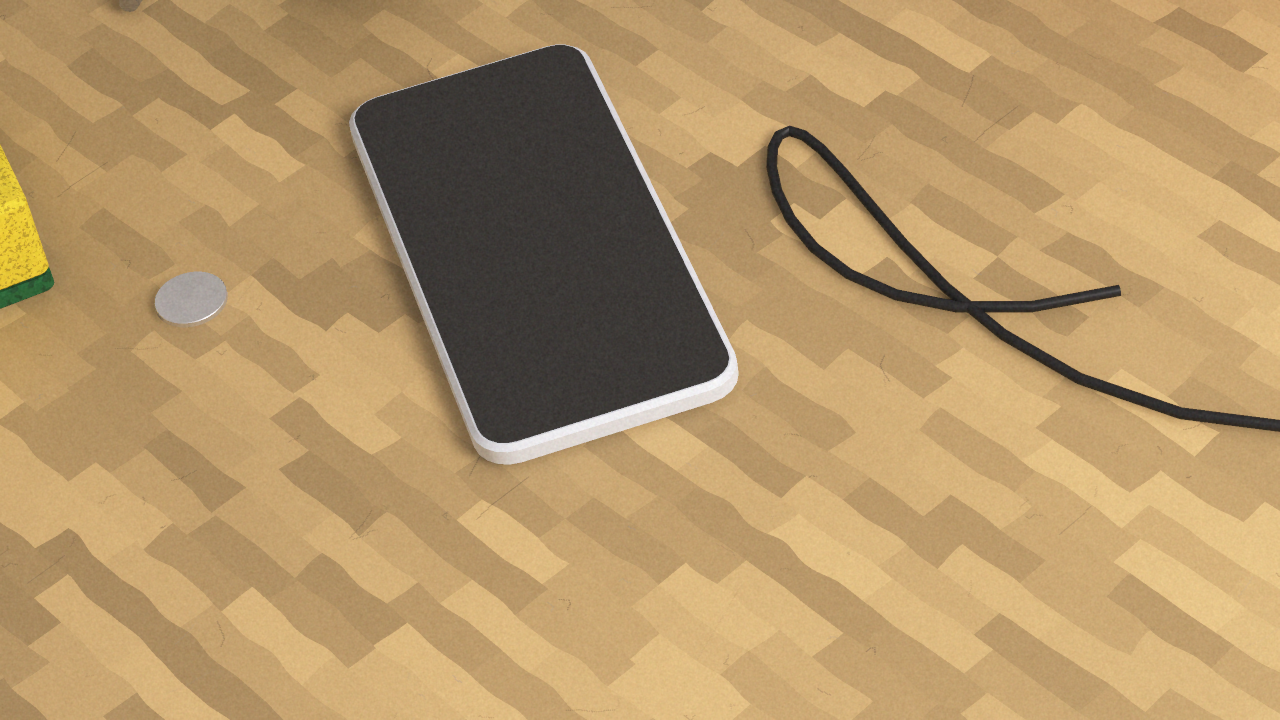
What's the z-distance of the coin seen at 190,299 from the camera?
A. 95.3 centimetres
B. 143.5 centimetres
Answer:
A
What's the z-distance of the phone seen at 540,255 from the camera?
A. 59.6 centimetres
B. 148.3 centimetres
C. 94.0 centimetres
D. 37.8 centimetres
Answer:
C
What's the z-distance of the surface at 349,638 from the camera?
A. 85.9 centimetres
B. 25.3 centimetres
C. 46.7 centimetres
Answer:
A
What's the z-distance of the surface at 1026,392 from the camera?
A. 89.3 centimetres
B. 58.5 centimetres
Answer:
A
What's the z-distance of the surface at 98,345 from the camera?
A. 162.7 centimetres
B. 94.7 centimetres
C. 279.7 centimetres
D. 480.6 centimetres
Answer:
B
What's the z-distance of the surface at 565,234 from the camera?
A. 155.8 centimetres
B. 94.5 centimetres
Answer:
B
Is the surface at 783,51 nearer the camera than the surface at 294,625, or is it the reverse?
A. the surface at 783,51
B. the surface at 294,625
Answer:
B
What is the true 3D distance from the surface at 1026,392 to the phone seen at 540,255?
A. 25.3 centimetres
B. 14.8 centimetres
C. 43.3 centimetres
D. 8.6 centimetres
Answer:
B
